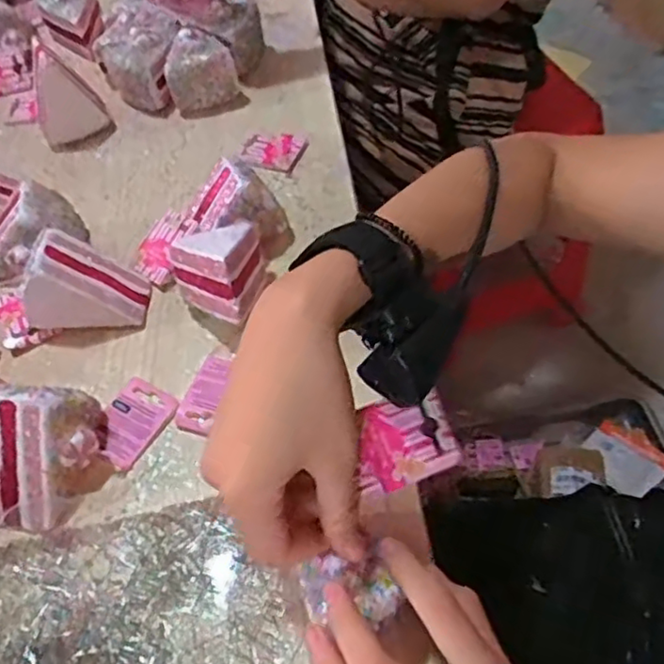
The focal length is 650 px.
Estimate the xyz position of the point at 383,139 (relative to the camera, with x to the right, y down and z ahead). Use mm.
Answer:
(67, -252, 853)

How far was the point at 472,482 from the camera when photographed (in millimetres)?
1028

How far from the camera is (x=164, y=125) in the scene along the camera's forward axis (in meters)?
0.65

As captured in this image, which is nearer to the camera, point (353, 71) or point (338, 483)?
point (338, 483)

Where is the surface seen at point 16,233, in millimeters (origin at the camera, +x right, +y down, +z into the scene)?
(-245, -76, 505)

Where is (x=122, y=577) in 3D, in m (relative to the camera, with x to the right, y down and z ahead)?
(-0.124, 0.145, 0.386)

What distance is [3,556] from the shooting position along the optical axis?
0.40m

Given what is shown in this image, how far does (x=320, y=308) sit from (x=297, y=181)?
1.025 feet

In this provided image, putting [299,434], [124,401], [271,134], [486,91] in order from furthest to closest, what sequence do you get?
[486,91]
[271,134]
[124,401]
[299,434]

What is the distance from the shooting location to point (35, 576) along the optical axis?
0.39 metres

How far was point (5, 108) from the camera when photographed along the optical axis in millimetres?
679

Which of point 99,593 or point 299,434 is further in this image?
point 99,593

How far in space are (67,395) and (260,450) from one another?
196 millimetres

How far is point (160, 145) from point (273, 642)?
464mm

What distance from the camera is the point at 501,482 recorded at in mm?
1030

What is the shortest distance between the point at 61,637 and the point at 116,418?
139 millimetres

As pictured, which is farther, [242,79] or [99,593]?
[242,79]

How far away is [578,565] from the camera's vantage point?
0.48 metres

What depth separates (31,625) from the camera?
1.220ft

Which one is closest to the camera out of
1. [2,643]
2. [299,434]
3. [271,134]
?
[299,434]

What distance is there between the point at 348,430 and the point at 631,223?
183 millimetres

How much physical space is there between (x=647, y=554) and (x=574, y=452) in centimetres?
53.8

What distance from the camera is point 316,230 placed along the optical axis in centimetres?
55.0
